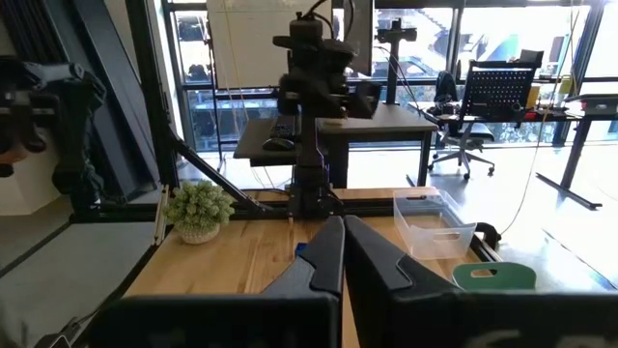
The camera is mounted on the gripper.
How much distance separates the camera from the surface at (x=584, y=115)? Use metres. 2.452 m
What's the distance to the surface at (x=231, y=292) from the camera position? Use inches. 23.4 in
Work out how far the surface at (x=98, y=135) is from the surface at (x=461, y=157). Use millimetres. 3477 mm
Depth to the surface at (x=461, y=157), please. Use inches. 135.0 in
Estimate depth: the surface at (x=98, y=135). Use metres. 2.521 m
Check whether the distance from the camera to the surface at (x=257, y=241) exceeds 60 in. No
